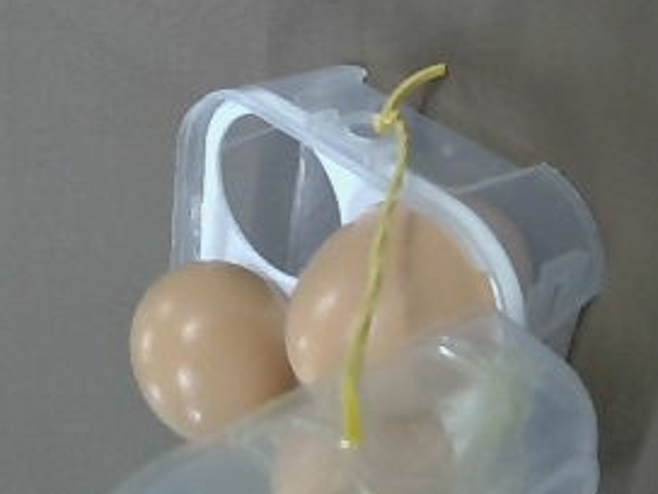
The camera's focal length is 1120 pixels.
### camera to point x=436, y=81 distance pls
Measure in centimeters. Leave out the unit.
25.8

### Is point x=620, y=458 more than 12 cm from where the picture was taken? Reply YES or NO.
YES

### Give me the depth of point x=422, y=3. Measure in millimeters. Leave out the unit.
254

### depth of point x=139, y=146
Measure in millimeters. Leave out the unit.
360

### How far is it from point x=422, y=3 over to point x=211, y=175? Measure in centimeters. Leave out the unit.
6.9

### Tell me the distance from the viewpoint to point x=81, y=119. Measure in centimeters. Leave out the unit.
38.1

